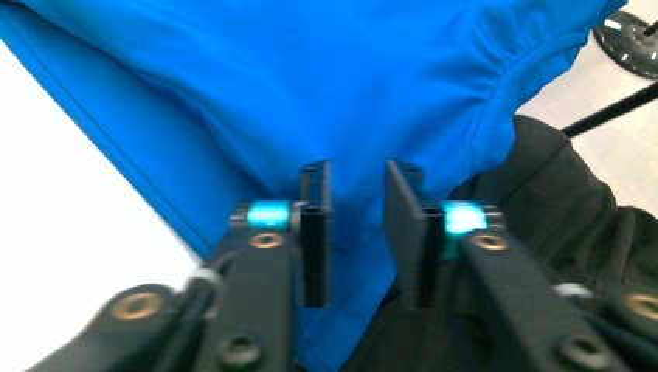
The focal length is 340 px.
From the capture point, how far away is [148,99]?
15.2 cm

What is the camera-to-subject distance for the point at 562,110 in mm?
930

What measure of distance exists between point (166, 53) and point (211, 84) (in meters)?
0.026

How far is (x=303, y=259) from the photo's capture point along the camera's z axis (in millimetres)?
81

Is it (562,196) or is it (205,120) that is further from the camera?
(562,196)

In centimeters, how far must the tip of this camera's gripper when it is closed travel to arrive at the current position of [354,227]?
1.5

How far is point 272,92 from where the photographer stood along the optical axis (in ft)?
0.459

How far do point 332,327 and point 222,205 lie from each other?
0.217 feet

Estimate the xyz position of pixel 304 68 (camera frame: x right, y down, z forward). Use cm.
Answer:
(-1.1, -5.4, 15.6)

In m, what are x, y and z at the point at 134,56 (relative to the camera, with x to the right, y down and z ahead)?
(-0.080, -0.054, 0.138)

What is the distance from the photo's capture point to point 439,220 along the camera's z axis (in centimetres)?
7.8

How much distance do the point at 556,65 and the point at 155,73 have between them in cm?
21.5

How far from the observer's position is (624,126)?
101.9 centimetres

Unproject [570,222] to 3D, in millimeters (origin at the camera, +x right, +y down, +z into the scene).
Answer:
(216, 33, 299)

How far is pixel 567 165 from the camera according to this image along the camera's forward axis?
1.086 feet

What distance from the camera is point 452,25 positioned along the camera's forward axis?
0.183m

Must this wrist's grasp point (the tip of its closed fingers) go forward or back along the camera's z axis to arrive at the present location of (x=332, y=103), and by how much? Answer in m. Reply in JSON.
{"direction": "forward", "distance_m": 0.034}

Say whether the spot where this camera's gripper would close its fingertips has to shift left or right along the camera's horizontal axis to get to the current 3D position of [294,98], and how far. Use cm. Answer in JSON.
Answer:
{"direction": "left", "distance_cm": 2.5}

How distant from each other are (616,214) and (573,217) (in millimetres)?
50

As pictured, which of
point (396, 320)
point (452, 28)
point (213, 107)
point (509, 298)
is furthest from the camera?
point (396, 320)

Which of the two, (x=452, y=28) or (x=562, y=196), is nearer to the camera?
(x=452, y=28)

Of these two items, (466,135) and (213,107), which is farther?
(466,135)

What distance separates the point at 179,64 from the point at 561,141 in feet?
1.191

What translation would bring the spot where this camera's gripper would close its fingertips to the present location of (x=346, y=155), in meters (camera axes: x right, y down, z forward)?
(-0.003, -0.020, 0.021)

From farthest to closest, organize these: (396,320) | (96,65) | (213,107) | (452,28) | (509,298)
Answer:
(396,320), (452,28), (96,65), (213,107), (509,298)

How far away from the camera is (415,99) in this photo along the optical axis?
0.150 meters

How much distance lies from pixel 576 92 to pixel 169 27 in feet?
3.807
